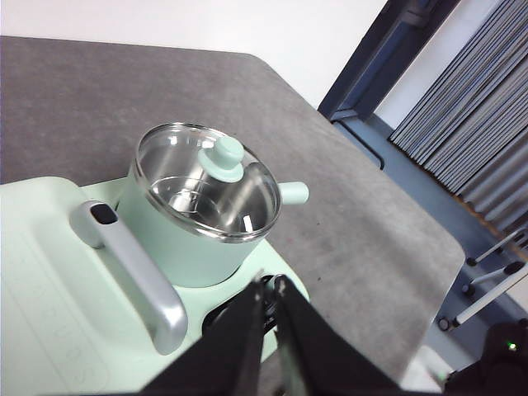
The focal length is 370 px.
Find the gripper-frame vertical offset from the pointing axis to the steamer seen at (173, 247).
down by 9.1 centimetres
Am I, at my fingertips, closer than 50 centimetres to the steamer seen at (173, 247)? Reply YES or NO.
YES
